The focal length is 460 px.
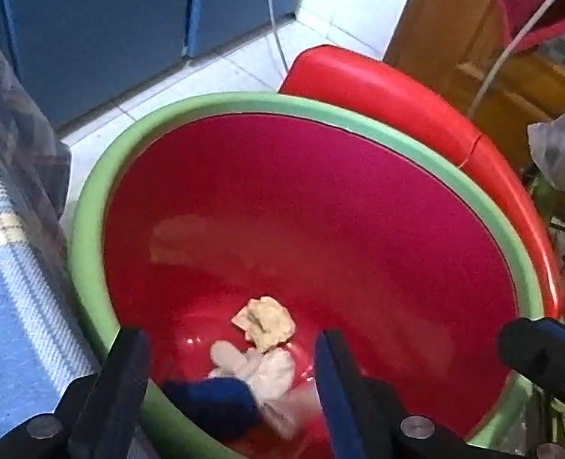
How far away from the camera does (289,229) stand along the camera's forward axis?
0.369m

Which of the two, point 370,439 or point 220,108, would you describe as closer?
point 370,439

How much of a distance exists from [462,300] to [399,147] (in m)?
0.112

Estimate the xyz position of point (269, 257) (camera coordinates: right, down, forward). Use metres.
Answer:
(-0.011, 0.024, 0.393)

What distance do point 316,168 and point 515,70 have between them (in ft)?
2.319

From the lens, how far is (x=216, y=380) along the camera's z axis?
0.372m

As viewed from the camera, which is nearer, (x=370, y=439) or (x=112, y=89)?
(x=370, y=439)

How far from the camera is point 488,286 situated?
0.269 metres

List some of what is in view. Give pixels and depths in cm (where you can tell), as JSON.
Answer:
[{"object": "clear plastic scrap", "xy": [292, 407]}, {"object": "red basin", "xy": [322, 216], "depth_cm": 35.8}]

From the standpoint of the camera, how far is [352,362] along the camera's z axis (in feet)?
0.340

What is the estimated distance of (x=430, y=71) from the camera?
0.929 metres

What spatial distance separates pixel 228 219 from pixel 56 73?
1.789 ft

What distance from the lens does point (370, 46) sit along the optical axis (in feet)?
3.698

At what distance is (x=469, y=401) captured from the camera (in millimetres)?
235

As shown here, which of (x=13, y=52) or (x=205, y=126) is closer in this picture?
(x=205, y=126)

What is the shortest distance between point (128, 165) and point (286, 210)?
0.522ft

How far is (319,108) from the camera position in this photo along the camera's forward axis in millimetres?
301

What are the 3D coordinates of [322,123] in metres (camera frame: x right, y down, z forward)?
(0.028, -0.071, 0.306)
